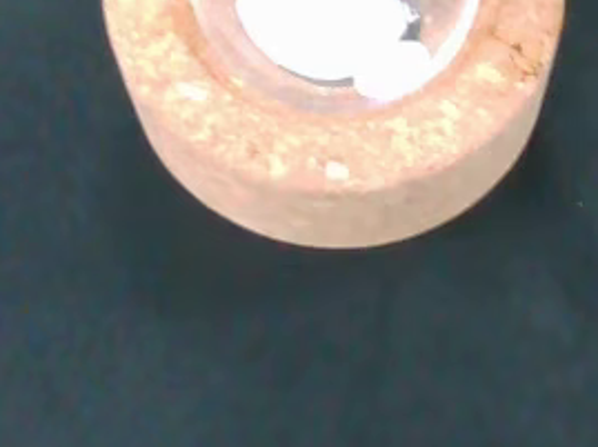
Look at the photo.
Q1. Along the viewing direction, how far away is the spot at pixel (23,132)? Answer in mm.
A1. around 258 mm

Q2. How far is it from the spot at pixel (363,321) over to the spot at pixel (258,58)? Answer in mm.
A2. around 50 mm

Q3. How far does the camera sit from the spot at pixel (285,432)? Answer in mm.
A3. around 236 mm

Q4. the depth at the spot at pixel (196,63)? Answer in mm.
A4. around 229 mm

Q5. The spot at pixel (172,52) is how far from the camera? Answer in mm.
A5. around 230 mm

